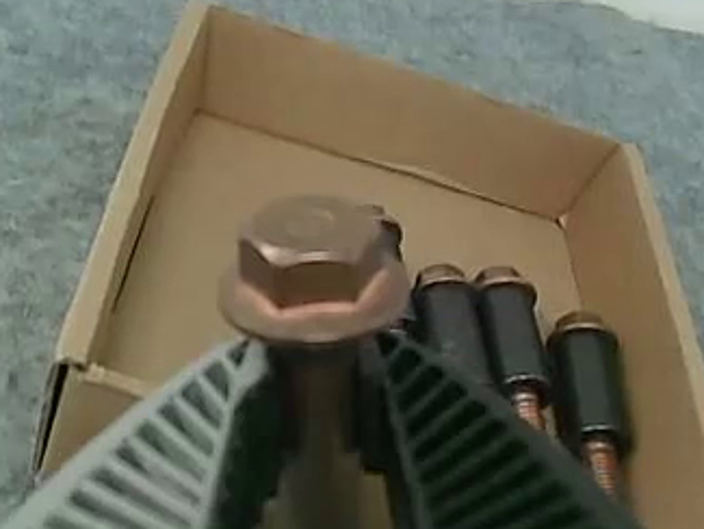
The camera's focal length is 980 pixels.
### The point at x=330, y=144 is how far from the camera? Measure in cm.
35.4

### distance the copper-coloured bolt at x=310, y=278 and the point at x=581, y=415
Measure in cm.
18.0

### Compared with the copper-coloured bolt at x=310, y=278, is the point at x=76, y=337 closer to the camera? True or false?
False.

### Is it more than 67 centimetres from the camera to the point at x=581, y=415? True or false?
False.

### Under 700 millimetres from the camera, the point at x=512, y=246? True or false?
True.

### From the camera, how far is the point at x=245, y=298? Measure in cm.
11.5

